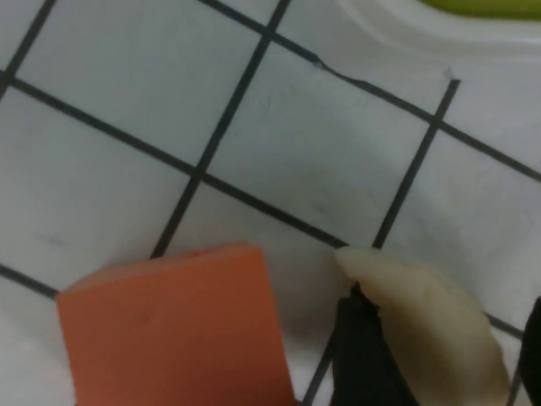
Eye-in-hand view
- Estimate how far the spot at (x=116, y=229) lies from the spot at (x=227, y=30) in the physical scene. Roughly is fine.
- 0.06 meters
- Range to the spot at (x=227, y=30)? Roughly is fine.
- 0.13 meters
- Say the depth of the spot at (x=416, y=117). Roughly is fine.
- 0.13 meters
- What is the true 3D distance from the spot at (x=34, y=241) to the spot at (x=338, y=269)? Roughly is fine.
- 0.07 meters
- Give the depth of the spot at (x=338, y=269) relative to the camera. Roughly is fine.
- 0.13 meters
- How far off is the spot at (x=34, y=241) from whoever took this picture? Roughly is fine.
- 0.12 meters
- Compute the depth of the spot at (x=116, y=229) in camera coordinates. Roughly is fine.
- 0.12 meters
